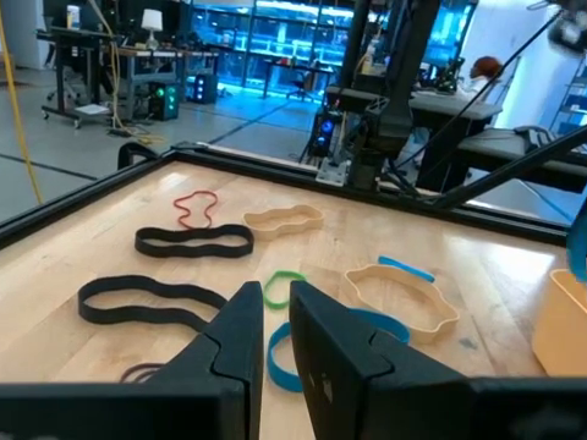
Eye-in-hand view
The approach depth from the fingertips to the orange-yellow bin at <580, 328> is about 16.8 cm.
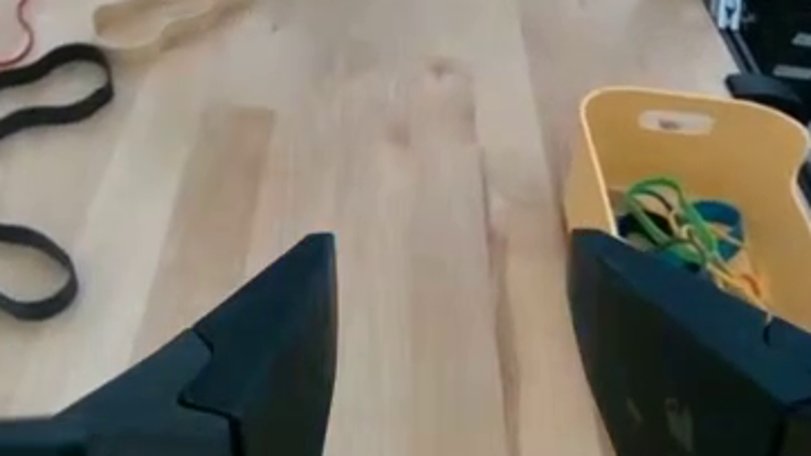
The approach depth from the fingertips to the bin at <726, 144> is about 32.4 cm.
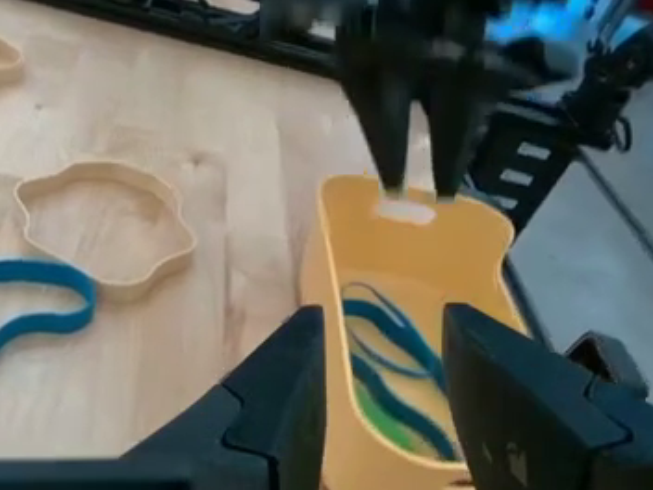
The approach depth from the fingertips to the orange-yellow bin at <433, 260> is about 29.9 cm.
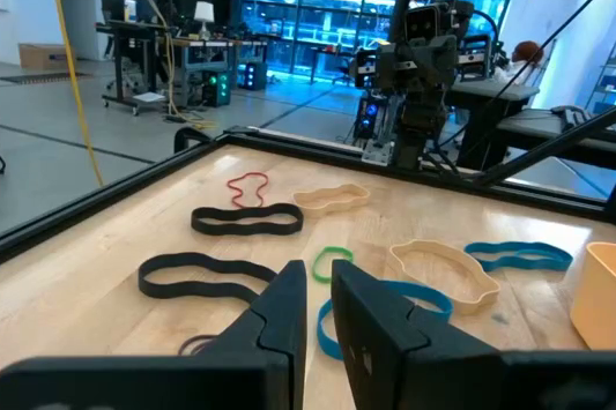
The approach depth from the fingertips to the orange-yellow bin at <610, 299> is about 17.4 cm.
